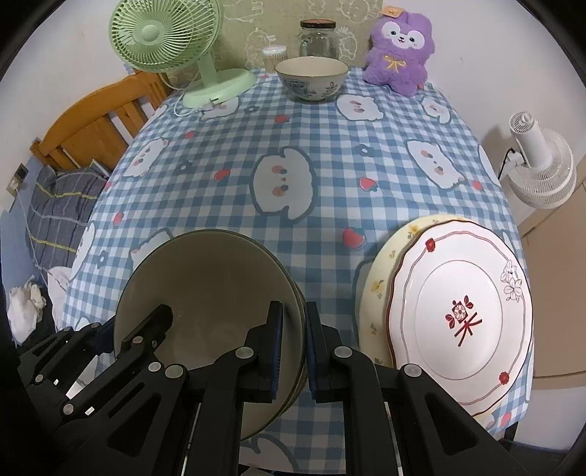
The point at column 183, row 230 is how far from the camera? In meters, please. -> Its depth is about 0.246 m.
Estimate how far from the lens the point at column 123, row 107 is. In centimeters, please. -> Its depth is about 45.2 cm.
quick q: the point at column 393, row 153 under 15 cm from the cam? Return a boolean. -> False
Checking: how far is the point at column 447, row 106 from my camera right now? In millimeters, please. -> It's 331 mm away.
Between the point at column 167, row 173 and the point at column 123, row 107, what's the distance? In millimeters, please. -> 506 mm
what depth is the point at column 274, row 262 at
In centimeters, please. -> Maybe 11.9 cm.
